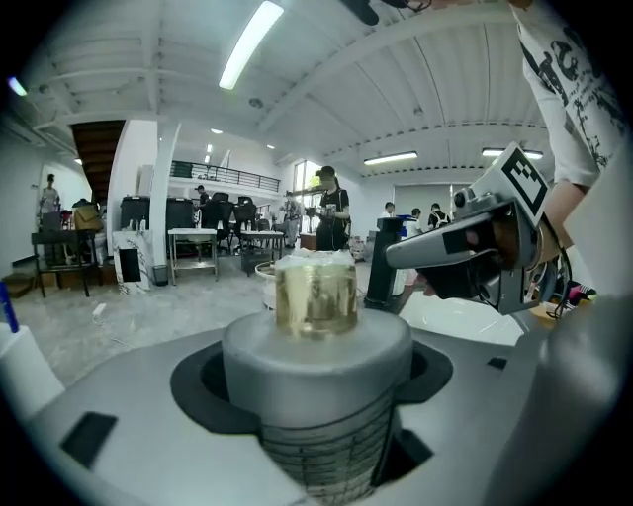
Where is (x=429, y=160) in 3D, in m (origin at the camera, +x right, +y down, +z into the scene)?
(3.231, -2.588, 3.253)

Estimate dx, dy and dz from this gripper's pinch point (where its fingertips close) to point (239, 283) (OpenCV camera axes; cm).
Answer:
(-130.3, 48.9, 224.8)

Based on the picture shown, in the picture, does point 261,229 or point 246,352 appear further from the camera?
point 261,229

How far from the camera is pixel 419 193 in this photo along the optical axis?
4331 millimetres

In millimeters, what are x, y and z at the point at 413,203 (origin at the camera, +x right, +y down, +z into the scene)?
(3395, -1680, 4517)

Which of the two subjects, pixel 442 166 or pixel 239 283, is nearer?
pixel 239 283

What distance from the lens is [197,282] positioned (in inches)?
83.65

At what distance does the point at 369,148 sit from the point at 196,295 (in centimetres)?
466.7

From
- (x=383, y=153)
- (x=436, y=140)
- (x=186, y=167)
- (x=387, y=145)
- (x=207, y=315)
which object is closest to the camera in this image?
(x=207, y=315)

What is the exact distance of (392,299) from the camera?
0.363 m

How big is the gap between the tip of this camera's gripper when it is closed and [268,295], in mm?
1735

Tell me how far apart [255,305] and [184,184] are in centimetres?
798.3

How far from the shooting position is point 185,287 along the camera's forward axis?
6.154ft

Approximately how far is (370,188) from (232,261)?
5245 mm

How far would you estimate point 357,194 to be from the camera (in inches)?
223.11

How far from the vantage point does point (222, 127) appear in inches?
83.81

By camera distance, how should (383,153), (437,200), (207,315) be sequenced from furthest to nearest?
(437,200) → (383,153) → (207,315)

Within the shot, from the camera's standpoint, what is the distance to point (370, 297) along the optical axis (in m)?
0.342

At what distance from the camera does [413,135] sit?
2345 millimetres

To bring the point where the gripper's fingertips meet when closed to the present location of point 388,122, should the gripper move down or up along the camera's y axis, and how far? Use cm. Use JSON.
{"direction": "up", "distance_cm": 254.2}

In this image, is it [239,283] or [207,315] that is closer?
[207,315]

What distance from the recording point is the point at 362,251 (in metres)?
5.241

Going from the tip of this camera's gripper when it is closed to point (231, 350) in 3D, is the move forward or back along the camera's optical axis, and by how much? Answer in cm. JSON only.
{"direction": "back", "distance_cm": 4.4}

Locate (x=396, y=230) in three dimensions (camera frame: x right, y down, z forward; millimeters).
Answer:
(165, -43, 285)

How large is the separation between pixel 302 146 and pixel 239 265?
10.981 feet

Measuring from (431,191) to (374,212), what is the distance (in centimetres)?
216.8

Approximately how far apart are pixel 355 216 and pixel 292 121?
4.182 meters
